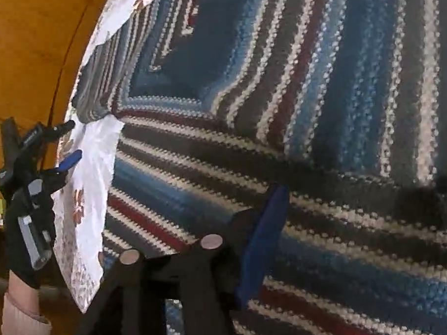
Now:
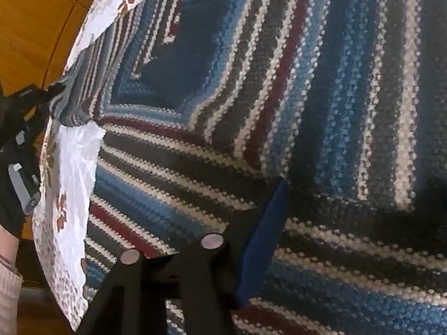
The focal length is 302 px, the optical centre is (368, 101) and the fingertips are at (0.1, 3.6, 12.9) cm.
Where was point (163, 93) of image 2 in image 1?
[183, 83]
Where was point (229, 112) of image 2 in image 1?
[252, 96]
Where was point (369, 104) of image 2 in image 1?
[391, 84]
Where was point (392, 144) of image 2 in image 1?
[414, 121]
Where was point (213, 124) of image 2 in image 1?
[235, 109]
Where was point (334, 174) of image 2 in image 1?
[357, 151]
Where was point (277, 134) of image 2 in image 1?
[300, 115]
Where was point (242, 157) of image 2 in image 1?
[265, 140]
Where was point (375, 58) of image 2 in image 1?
[395, 40]
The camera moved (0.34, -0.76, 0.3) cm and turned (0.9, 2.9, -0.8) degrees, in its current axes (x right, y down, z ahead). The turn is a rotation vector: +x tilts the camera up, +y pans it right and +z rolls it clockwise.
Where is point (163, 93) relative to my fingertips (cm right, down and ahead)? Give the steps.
In image 1: (183, 83)
Lens distortion: too large to triangulate
Depth ≈ 21.3 cm
Right of the camera ≈ -17.4 cm
Down from the camera ≈ -0.7 cm
Offset = (right, down, depth) − fingertips = (-17.4, -0.7, 21.3) − (0.1, 3.6, 12.9) = (-17.5, -4.3, 8.4) cm
Would closing now pinch that exact spot? no
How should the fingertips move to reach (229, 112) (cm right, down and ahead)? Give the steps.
In image 1: (252, 96)
Lens distortion: noticeable, but triangulation still works here
Without the rotation = (252, 96) rotated by (-0.9, -2.9, 0.8) degrees = (234, 99)
Disparity in y = 99 − 112 = -13 px
Pixels from centre = 99 − 101 = -2 px
Depth = (focal length × move down − pixels from centre × move ahead) ÷ disparity = (302 × (-0.76) − (-2) × 0.3) ÷ (-13) = (-229.52 − (-0.6)) ÷ (-13) = -228.92 ÷ (-13) = 17.6 cm
Right of the camera ≈ -8.7 cm
Down from the camera ≈ 0.7 cm
Offset = (right, down, depth) − fingertips = (-8.7, 0.7, 17.6) − (0.1, 3.6, 12.9) = (-8.8, -2.9, 4.7) cm
Would closing now pinch that exact spot? no
